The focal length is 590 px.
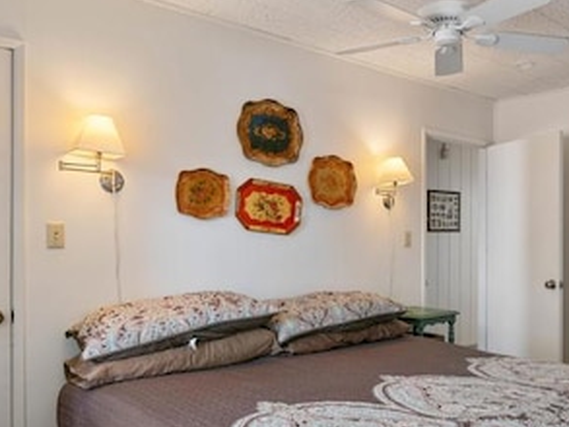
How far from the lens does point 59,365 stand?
2821 millimetres

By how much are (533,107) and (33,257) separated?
3.69 meters

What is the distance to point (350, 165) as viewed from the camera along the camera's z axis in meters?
3.84

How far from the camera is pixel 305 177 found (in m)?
3.66

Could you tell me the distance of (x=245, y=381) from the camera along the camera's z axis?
93.2 inches

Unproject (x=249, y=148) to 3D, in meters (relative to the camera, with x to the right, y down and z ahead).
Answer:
(-0.18, -0.36, 3.41)

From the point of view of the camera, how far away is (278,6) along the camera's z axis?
3100 millimetres

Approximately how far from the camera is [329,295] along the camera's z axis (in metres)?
3.33

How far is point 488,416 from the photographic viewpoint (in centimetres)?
173

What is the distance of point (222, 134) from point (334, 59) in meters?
0.99

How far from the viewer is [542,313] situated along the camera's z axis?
161 inches

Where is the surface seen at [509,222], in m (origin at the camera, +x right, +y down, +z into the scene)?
(1.77, 0.07, 4.37)

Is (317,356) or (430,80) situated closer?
(317,356)

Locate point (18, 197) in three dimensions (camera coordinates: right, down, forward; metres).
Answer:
(-1.12, -0.06, 2.76)

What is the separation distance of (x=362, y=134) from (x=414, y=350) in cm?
161

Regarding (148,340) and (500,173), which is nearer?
(148,340)

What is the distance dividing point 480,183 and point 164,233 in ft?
9.22

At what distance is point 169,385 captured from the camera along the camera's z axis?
2.34 metres

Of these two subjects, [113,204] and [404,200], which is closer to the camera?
[113,204]

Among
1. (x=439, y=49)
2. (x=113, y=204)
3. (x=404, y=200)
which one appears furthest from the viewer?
(x=404, y=200)

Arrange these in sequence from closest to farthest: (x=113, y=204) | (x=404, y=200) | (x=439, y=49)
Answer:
(x=439, y=49) < (x=113, y=204) < (x=404, y=200)

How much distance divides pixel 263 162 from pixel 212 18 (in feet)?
2.65

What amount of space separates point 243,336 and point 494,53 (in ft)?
7.60
